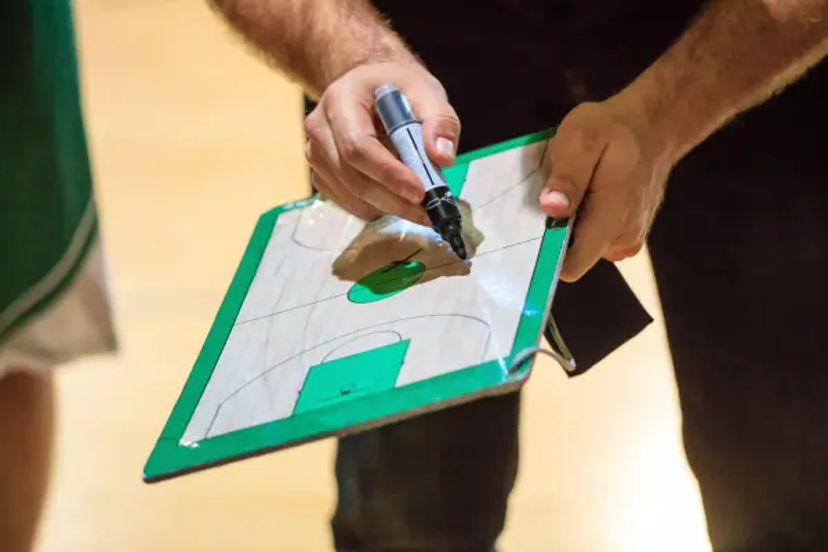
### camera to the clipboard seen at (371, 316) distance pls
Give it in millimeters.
998

